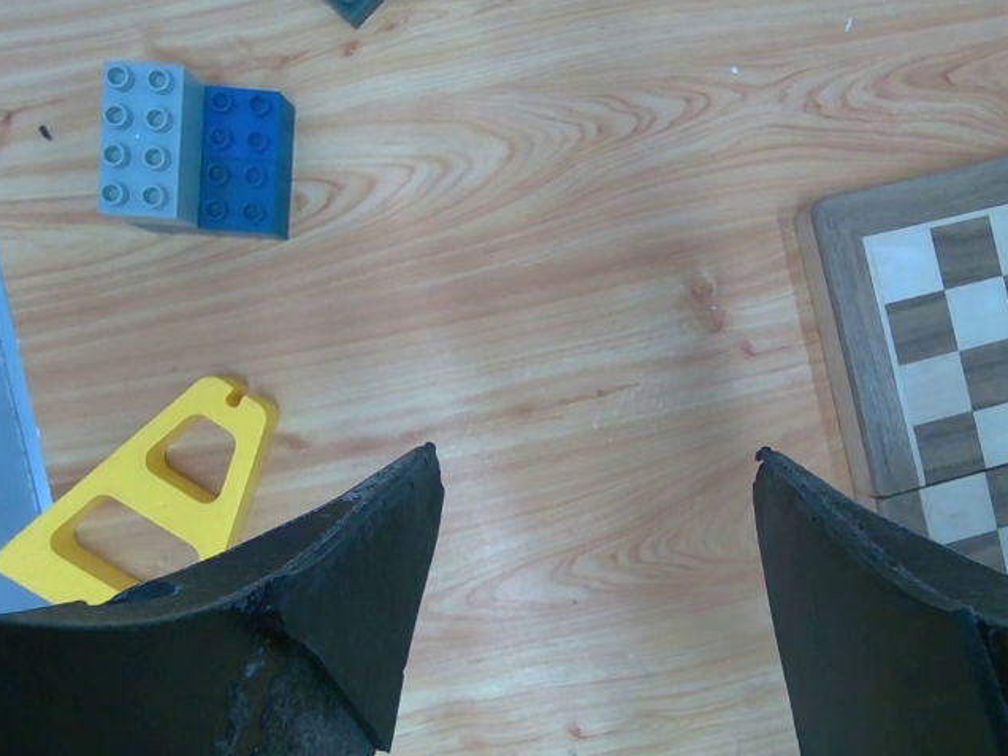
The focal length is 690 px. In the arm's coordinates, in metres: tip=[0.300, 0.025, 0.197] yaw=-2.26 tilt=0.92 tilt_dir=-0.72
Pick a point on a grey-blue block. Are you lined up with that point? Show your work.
Grey-blue block: at (149, 91)
Where the gripper would land if it went straight down: (579, 429)
Error right in the picture ≈ -0.182 m
Error up in the picture ≈ 0.141 m
Picture right, in the arm's axes = (cos(yaw), sin(yaw)) = (cos(-2.26), sin(-2.26)) = (-0.636, -0.772)
Picture up, in the arm's axes = (-sin(yaw), cos(yaw)) = (0.772, -0.636)
Move = error right × picture right + error up × picture up = -0.182 × (-0.636, -0.772) + 0.141 × (0.772, -0.636) = (0.225, 0.051) m
New position = tip + move = (0.300, 0.025) + (0.225, 0.051) = (0.525, 0.076) m
Length of the move = √(0.225² + 0.051²) = 0.231 m
Lined up (within 0.02 m)? 0.231 ≥ 0.02, so no
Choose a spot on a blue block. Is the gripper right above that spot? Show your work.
Blue block: at (243, 184)
Where the gripper would land if it went straight down: (579, 429)
Error right in the picture ≈ -0.153 m
Error up in the picture ≈ 0.109 m
Picture right, in the arm's axes = (cos(yaw), sin(yaw)) = (cos(-2.26), sin(-2.26)) = (-0.636, -0.772)
Picture up, in the arm's axes = (-sin(yaw), cos(yaw)) = (0.772, -0.636)
Move = error right × picture right + error up × picture up = -0.153 × (-0.636, -0.772) + 0.109 × (0.772, -0.636) = (0.181, 0.049) m
New position = tip + move = (0.300, 0.025) + (0.181, 0.049) = (0.481, 0.074) m
Length of the move = √(0.181² + 0.049²) = 0.188 m
Lined up (within 0.02 m)? 0.188 ≥ 0.02, so no
